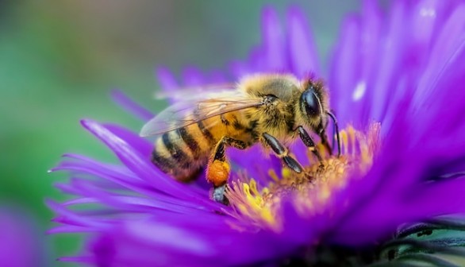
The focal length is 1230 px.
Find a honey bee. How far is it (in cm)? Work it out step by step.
Location: (239, 126)
Edge pixels: (153, 150), (328, 102)
Apparent size = √((328 - 153)² + (150 - 102)²) = 181 px
True size ≈ 1.3 cm
Depth = focal length × true size / apparent size = 1230 × 1.3 / 181 = 8.8 cm
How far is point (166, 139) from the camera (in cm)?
8.9
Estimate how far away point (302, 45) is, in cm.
10.5
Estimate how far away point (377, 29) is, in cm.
9.9
